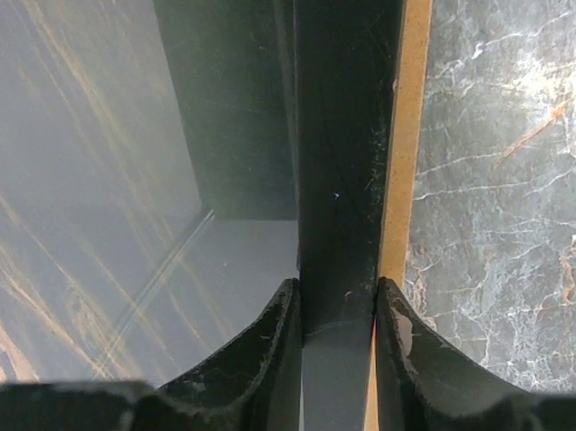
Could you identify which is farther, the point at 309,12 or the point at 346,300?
the point at 346,300

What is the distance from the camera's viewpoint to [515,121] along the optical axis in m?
0.120

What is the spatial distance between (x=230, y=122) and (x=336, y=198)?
1.54 inches

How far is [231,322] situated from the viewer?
0.179 m

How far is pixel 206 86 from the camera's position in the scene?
13.1cm

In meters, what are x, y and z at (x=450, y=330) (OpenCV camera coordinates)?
(0.056, 0.040, 0.165)

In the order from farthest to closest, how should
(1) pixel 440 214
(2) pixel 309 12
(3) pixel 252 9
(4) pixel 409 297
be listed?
(4) pixel 409 297, (1) pixel 440 214, (3) pixel 252 9, (2) pixel 309 12

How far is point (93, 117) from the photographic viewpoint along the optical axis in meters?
0.144

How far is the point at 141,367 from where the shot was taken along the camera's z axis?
0.676ft

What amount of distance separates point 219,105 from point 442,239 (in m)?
0.074

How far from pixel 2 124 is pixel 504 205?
145 millimetres

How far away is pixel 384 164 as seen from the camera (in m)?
0.109

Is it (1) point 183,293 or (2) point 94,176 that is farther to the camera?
(1) point 183,293

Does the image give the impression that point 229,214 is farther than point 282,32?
Yes

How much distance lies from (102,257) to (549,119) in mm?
145

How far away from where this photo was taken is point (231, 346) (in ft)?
0.311

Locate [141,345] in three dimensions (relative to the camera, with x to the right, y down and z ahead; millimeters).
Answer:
(-56, 51, 198)

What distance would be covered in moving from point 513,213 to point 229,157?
8.2 cm

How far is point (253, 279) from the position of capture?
16.5cm

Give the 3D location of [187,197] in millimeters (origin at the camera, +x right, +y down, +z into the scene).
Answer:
(-29, -5, 152)

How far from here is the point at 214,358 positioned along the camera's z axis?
9.1cm

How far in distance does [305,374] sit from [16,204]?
0.352ft

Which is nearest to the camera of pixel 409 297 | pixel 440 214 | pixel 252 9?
pixel 252 9
